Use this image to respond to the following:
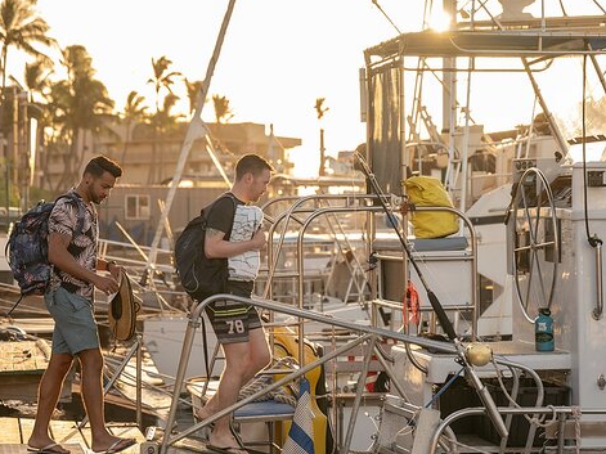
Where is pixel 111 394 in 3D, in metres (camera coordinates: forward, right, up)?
(18.23, -2.59, -2.26)

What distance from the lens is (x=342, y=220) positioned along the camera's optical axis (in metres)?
31.5

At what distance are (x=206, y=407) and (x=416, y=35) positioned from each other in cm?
295

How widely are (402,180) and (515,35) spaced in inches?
51.0

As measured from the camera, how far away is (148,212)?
229 ft

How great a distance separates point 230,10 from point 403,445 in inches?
428

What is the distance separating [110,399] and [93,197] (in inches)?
385

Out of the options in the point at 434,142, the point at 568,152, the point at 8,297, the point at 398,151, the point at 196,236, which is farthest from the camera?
the point at 8,297

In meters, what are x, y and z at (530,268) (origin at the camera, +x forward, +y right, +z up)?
(9.59, 1.61, -0.29)

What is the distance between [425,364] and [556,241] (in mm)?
1207

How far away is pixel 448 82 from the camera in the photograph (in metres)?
20.3

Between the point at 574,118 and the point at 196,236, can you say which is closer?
the point at 196,236

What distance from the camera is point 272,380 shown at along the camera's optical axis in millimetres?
9817

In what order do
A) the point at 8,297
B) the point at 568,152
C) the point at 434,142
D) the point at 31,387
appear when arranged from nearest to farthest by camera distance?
the point at 568,152, the point at 31,387, the point at 434,142, the point at 8,297

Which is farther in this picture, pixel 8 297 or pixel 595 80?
pixel 8 297

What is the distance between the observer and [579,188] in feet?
28.5

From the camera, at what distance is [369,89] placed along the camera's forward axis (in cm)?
1002

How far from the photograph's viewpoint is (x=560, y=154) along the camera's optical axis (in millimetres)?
10769

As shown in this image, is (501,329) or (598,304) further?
(501,329)

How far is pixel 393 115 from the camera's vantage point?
9.69m

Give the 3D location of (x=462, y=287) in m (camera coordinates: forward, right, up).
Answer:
(9.98, 1.18, -0.45)

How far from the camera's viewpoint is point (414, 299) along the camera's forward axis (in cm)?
940

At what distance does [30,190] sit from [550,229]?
70076 mm
